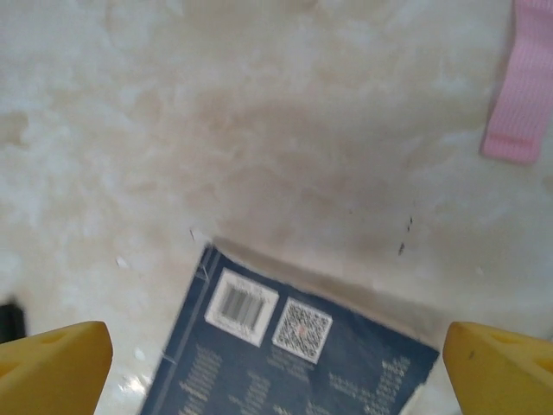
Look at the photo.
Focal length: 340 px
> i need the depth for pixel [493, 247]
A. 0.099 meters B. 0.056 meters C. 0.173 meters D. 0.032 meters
C. 0.173 meters
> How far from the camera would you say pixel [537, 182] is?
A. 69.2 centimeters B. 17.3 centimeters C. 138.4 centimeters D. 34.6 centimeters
B. 17.3 centimeters
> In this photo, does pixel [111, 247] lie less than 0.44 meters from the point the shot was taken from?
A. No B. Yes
B. Yes
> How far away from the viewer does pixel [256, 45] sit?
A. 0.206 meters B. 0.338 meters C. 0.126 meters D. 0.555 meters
A. 0.206 meters
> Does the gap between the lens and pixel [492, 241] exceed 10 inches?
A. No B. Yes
A. No
